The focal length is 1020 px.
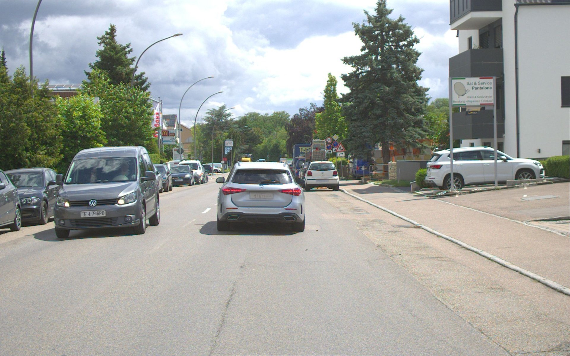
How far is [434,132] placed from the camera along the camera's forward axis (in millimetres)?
64854

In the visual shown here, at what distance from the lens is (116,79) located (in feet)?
253

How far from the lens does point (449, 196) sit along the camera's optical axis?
35.4 meters

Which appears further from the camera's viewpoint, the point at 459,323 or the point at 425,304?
the point at 425,304

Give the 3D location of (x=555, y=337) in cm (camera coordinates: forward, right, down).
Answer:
(875, 234, 139)

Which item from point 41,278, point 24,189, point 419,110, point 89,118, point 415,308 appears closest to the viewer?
point 415,308

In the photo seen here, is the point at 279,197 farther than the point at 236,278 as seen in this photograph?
Yes

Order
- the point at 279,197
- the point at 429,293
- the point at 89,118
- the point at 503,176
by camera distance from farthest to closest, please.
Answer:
the point at 89,118
the point at 503,176
the point at 279,197
the point at 429,293

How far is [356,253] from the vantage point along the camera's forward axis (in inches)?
657

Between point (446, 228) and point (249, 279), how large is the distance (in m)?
9.97

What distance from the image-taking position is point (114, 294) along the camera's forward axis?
11.2 m

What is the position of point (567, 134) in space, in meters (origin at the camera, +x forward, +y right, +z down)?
(44.16, 12.36, -1.72)

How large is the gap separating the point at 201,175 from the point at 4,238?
48.5 m

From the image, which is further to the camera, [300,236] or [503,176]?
[503,176]

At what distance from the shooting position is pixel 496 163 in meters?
37.0

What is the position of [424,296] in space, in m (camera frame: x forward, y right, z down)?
(11.27, 1.56, 1.35)

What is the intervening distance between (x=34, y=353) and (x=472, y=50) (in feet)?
164

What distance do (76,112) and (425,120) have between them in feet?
77.5

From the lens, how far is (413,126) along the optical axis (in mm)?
64892

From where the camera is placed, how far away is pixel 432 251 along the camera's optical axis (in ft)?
55.4

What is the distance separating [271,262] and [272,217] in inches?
187

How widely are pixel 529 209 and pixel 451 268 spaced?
1262cm

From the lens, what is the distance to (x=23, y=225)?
2260 centimetres
